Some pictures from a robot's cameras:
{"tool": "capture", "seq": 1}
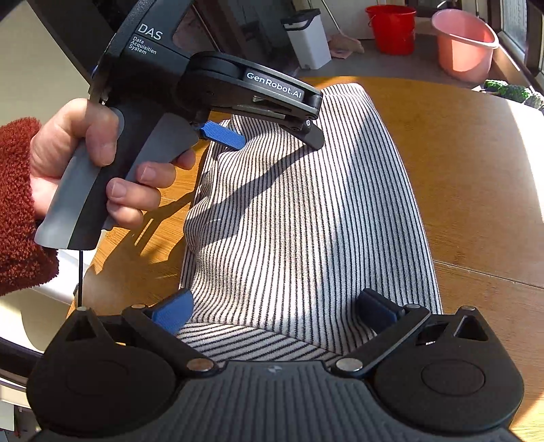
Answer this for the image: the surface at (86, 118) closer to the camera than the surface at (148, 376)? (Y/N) N
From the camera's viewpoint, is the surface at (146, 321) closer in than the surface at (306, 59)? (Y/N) Y
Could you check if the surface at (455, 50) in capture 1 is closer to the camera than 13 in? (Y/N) N
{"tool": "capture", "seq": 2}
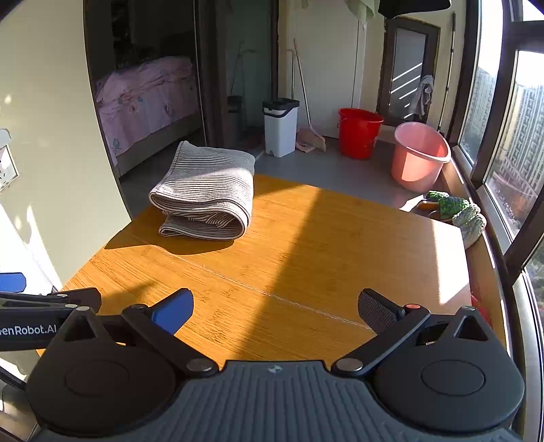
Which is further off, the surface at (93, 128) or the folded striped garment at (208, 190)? the surface at (93, 128)
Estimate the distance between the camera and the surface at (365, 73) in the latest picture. around 60.2 in
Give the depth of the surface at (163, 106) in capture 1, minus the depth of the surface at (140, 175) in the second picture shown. -51.7 in
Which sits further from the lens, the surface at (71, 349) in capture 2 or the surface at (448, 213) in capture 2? the surface at (448, 213) in capture 2
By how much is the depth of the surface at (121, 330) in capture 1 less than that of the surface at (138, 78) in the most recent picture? 41.5 in
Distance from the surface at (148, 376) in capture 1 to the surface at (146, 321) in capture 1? around 1.3 in
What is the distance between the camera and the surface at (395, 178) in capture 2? around 57.4 in
